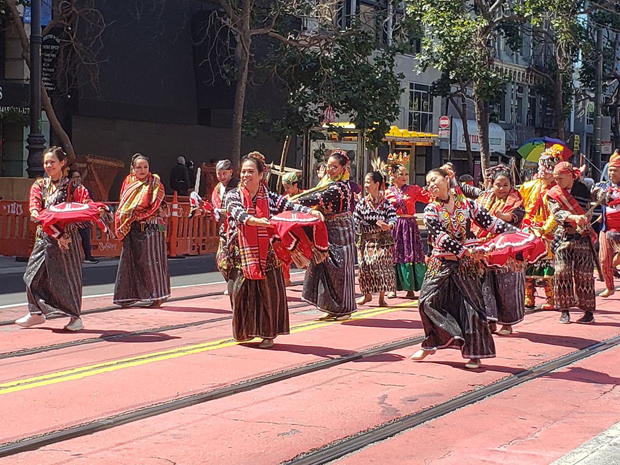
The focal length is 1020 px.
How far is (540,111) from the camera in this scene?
52.5 m

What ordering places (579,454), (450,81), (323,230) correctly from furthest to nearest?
(450,81), (323,230), (579,454)

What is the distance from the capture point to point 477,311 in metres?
8.46

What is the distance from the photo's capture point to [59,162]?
10.1m

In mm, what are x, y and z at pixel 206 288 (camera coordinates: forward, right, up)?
(14502, -1460, -801)

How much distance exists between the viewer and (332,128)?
86.7ft

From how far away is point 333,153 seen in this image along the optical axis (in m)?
10.7

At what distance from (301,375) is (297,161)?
85.0ft

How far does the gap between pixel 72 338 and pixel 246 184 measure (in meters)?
2.39

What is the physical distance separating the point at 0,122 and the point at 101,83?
261 centimetres

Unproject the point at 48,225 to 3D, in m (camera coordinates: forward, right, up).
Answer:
(9.90, -2.52, 0.07)

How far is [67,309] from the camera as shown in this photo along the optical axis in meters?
10.1

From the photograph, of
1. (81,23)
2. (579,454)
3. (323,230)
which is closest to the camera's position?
(579,454)

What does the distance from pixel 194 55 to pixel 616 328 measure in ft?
61.8

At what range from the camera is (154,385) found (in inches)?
304

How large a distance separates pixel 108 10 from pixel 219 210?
15706 mm

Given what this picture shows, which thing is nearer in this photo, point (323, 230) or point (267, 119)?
point (323, 230)

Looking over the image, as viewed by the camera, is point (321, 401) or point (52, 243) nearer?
point (321, 401)

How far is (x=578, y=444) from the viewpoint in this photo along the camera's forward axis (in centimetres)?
633

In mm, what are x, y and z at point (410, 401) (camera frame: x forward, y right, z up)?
(7401, 729, -1231)

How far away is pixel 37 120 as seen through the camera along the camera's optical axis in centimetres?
1891

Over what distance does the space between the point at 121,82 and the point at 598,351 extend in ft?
59.6

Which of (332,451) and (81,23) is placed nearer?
(332,451)
